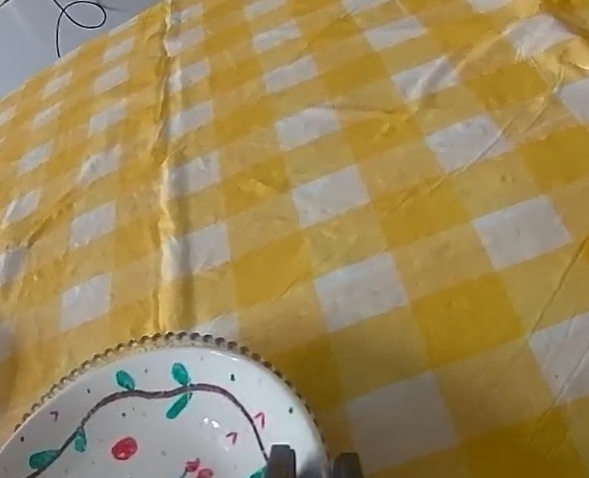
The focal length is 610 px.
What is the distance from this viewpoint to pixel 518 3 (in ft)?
1.024

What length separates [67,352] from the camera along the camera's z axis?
0.265 m

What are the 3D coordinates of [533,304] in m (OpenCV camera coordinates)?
(0.078, 0.020, 0.193)

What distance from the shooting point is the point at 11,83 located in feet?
4.896

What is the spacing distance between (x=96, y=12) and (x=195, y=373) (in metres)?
1.462

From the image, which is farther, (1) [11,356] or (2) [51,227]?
(2) [51,227]

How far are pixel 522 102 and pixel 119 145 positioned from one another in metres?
0.234

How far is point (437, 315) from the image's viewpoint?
0.673 feet

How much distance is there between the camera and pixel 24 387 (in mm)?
262

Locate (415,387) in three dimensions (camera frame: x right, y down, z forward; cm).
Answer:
(3.8, 4.7, 19.0)

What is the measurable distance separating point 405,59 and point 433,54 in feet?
0.048

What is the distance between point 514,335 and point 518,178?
0.072 metres

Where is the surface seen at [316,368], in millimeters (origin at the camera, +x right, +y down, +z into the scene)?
(7, 44, 210)

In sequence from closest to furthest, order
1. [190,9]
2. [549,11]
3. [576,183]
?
[576,183], [549,11], [190,9]

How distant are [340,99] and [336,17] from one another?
9.3 centimetres

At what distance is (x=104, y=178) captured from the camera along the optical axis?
0.350 metres

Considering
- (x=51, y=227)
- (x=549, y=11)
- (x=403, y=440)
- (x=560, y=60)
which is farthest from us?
(x=51, y=227)

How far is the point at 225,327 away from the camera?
9.33 inches

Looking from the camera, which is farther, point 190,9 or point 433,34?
point 190,9

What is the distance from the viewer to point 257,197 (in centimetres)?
28.3

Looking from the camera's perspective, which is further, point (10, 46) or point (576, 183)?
point (10, 46)

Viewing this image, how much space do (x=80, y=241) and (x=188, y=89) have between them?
12.3 cm

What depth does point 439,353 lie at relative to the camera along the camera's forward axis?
0.639 ft
